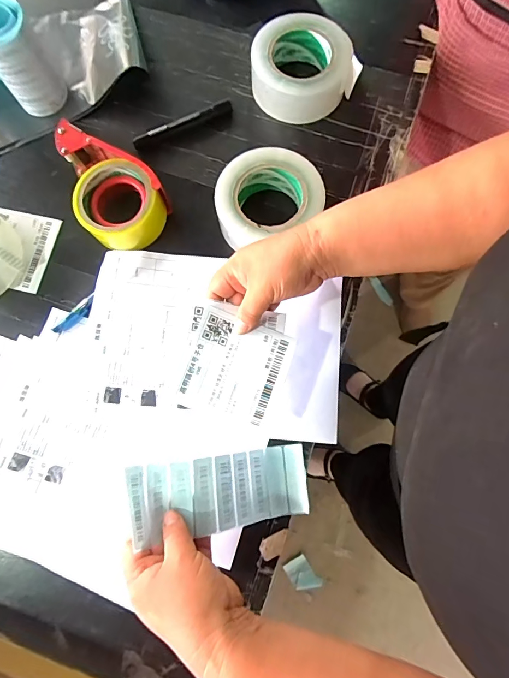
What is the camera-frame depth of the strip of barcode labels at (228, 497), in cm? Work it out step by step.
Opposite edges: (129, 508), (306, 484)
True size across the line of sight ≈ 18.0 cm
Apparent size = √((306 − 129)² + (508 − 484)²) = 179 px
Focal length ≈ 380 px
Depth = focal length × true size ÷ apparent size = 380 × 18.0 ÷ 179 = 38.2 cm
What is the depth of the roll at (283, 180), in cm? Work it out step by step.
Opposite edges: (216, 214), (318, 171)
True size across the line of sight ≈ 13.3 cm
Apparent size = √((318 − 216)² + (214 − 171)²) = 111 px
Depth = focal length × true size ÷ apparent size = 380 × 13.3 ÷ 111 = 45.5 cm
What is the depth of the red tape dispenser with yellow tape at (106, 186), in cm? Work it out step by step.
Opposite edges: (56, 148), (170, 208)
True size across the line of sight ≈ 15.7 cm
Apparent size = √((170 − 56)² + (208 − 148)²) = 129 px
Depth = focal length × true size ÷ apparent size = 380 × 15.7 ÷ 129 = 46.2 cm
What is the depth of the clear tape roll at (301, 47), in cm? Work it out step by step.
Opposite edges: (304, 12), (304, 124)
True size across the line of sight ≈ 14.7 cm
Apparent size = 124 − 12 = 112 px
Depth = focal length × true size ÷ apparent size = 380 × 14.7 ÷ 112 = 49.9 cm
